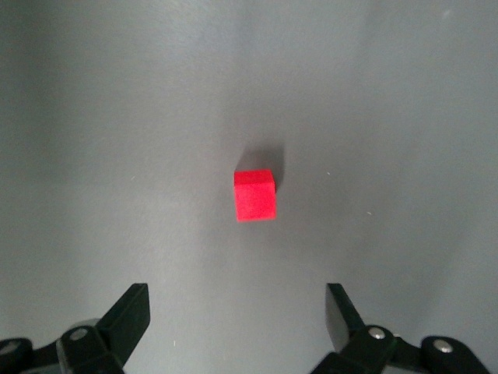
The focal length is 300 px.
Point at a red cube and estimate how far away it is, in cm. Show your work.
Pixel: (254, 191)
Endpoints: (235, 196), (275, 193)
Size in the image = √((275 − 235)² + (196 − 193)²) = 40 px
True size ≈ 3.3 cm
Depth = focal length × true size ÷ size in the image = 300 × 3.3 ÷ 40 = 24.8 cm
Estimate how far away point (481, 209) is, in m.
0.317
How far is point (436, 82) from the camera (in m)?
0.263
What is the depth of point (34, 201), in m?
0.289
